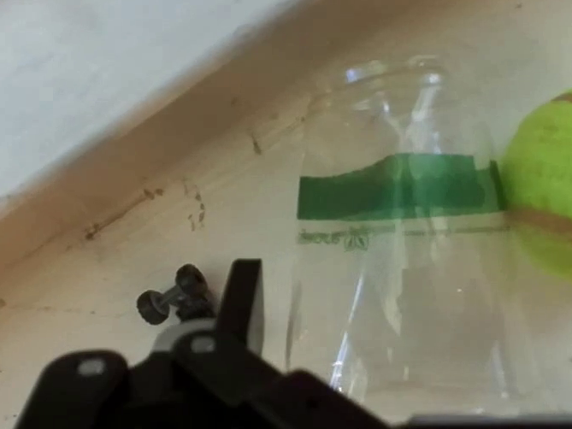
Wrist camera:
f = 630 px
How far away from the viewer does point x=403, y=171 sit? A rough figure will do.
I'd say 17 centimetres.
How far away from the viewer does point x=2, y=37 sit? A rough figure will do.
I'd say 17 centimetres.
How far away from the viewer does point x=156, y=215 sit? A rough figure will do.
I'd say 24 centimetres.
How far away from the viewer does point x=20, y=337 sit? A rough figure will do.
I'd say 26 centimetres.
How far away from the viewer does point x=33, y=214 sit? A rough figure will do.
I'd say 25 centimetres.
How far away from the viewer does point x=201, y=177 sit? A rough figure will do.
I'd say 24 centimetres.
